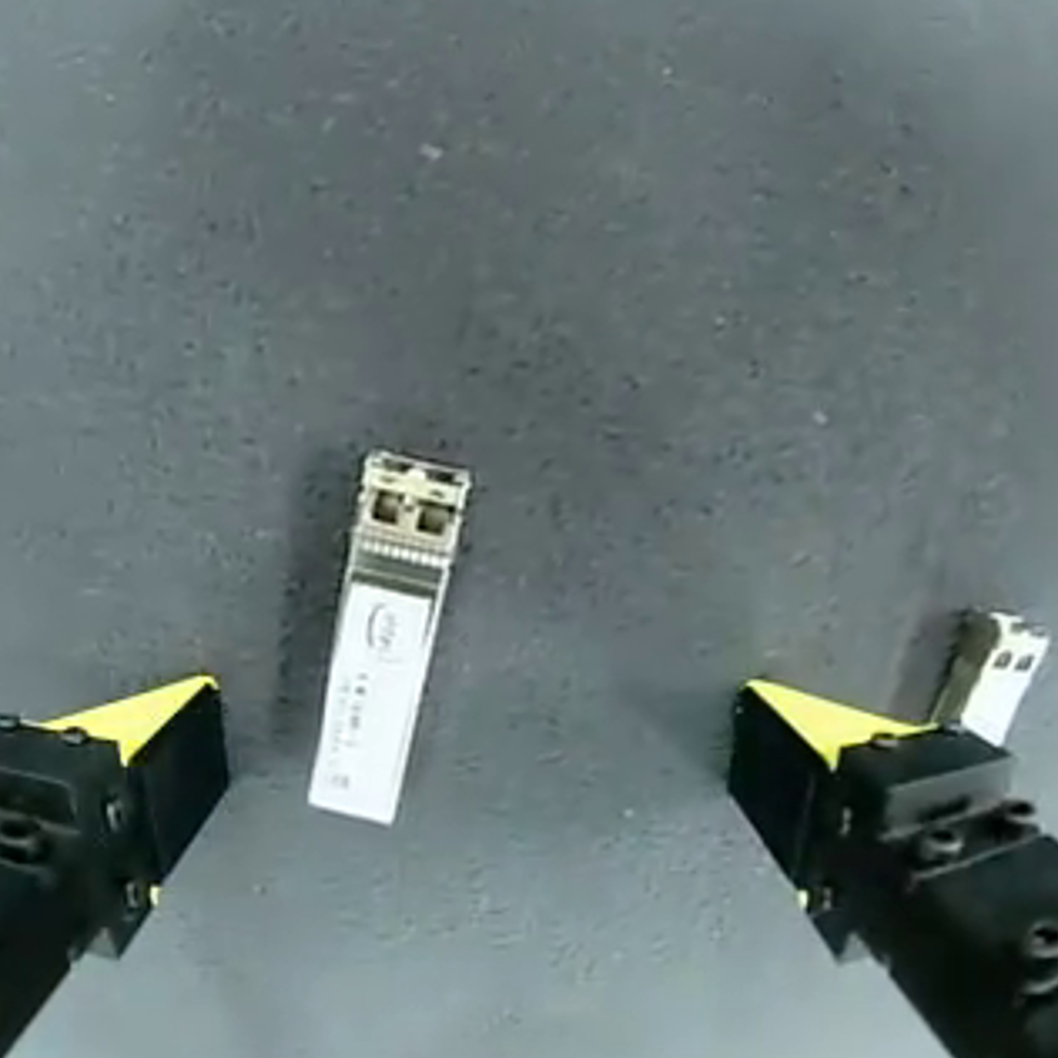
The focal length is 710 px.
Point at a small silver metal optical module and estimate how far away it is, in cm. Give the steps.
Position in the image: (386, 681)
Edge pixels: (336, 629), (432, 648)
Span in the image = √((432 - 336)² + (648 - 629)²) = 98 px
Physical span ≈ 1.3 cm
Distance from the camera = focal length × physical span / span in the image = 710 × 1.3 / 98 = 9.4 cm
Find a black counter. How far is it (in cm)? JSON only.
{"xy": [443, 122], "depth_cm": 9.9}
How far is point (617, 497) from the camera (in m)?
0.100
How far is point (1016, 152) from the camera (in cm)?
9.5
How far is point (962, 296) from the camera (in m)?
0.097
